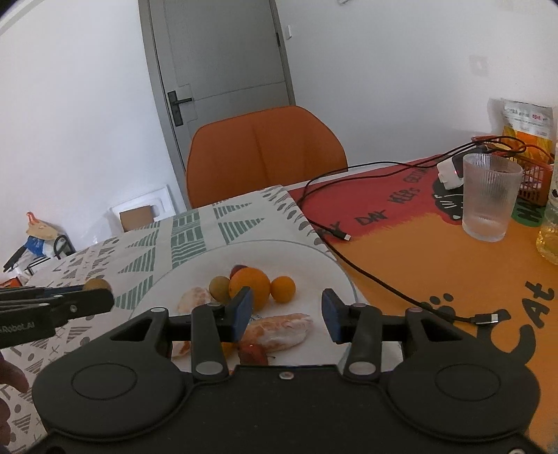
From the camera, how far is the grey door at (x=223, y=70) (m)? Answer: 1.397
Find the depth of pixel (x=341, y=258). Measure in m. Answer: 0.307
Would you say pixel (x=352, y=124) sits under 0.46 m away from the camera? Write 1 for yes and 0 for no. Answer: 0
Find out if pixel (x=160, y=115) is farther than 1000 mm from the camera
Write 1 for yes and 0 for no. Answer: 1
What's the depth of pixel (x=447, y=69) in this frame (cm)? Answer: 50.5
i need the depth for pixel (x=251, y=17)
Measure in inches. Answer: 50.4
